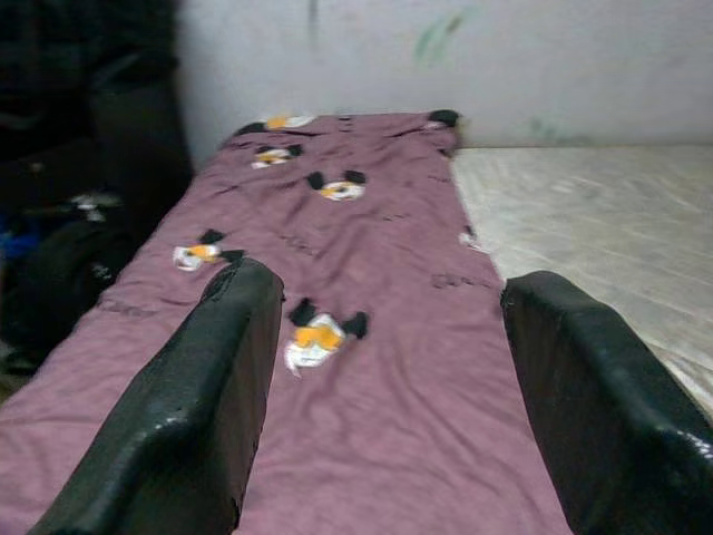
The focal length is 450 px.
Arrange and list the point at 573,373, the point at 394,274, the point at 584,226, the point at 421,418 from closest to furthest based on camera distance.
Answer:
the point at 573,373, the point at 421,418, the point at 394,274, the point at 584,226

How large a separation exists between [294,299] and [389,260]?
16.7cm

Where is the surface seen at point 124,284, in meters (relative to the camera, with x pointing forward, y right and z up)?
(0.729, -0.371, -0.037)

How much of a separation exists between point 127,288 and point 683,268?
874mm

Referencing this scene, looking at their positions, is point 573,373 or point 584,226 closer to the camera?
point 573,373

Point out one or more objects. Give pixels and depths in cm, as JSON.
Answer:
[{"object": "blanket", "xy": [369, 368], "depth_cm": 54.0}, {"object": "wall", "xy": [446, 57], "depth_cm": 113.5}]

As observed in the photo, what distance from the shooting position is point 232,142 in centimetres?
117.2

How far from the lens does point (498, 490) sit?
1.299 ft

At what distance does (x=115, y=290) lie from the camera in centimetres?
72.1

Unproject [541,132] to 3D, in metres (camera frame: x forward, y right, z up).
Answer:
(1.206, 0.490, 0.341)

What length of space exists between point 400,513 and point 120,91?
915mm

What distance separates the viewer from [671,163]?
107.7 cm

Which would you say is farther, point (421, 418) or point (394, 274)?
point (394, 274)

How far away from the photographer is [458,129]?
3.989 ft

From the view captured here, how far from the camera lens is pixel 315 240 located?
2.603 feet

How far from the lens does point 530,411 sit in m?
0.089

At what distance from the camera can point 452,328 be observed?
582 mm

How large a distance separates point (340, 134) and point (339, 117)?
0.079m
